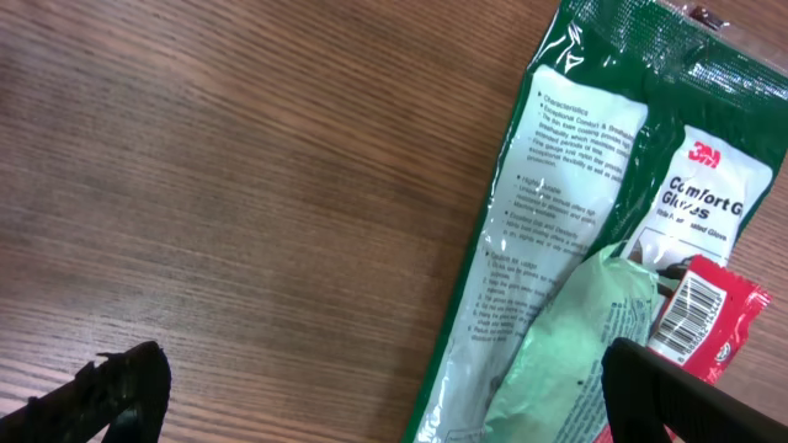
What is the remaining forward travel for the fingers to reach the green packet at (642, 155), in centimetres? 9.2 centimetres.
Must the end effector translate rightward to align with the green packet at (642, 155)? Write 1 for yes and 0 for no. 1
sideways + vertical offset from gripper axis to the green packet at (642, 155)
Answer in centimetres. 10.5 centimetres to the right and 2.4 centimetres up.
